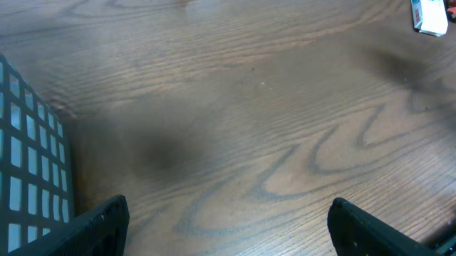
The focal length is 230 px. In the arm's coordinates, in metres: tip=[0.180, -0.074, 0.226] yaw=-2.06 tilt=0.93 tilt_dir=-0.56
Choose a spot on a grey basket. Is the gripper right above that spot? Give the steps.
Grey basket: at (37, 201)
Going straight down, the gripper lands at: (213, 233)
Error right in the image ~ -0.159 m
Error up in the image ~ 0.020 m
Image right, in the arm's axes = (cos(yaw), sin(yaw)) = (cos(-2.06), sin(-2.06)) = (-0.470, -0.883)
Image up, in the arm's axes = (-sin(yaw), cos(yaw)) = (0.883, -0.470)
Move = error right * image right + error up * image up = -0.159 * (-0.470, -0.883) + 0.020 * (0.883, -0.470) = (0.092, 0.131) m
New position = tip + move = (0.180, -0.074) + (0.092, 0.131) = (0.272, 0.057) m
Length of the move = sqrt(0.092**2 + 0.131**2) = 0.160 m
Lined up (within 0.02 m)? 0.160 >= 0.02, so no
